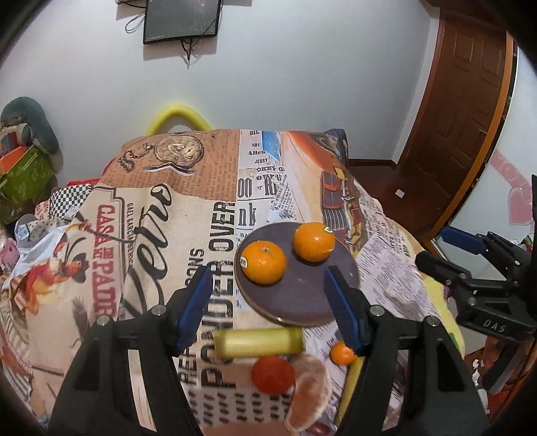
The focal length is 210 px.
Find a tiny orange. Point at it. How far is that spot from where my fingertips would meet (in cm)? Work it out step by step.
Where the fingertips would meet: pixel (268, 269), depth: about 13.1 cm
Tiny orange: pixel (263, 262), depth: about 26.3 cm
Ahead = object depth - fingertip depth = 26.3 - 13.1 = 13.2 cm
Right of the fingertips: about -0.6 cm
Down from the fingertips: about 2.6 cm
Straight-line distance = sqrt(ahead^2 + right^2 + down^2) = sqrt(13.2^2 + (-0.6)^2 + 2.6^2) = 13.5 cm
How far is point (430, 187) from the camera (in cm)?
153.4
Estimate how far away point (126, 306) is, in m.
0.205
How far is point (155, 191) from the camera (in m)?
0.350
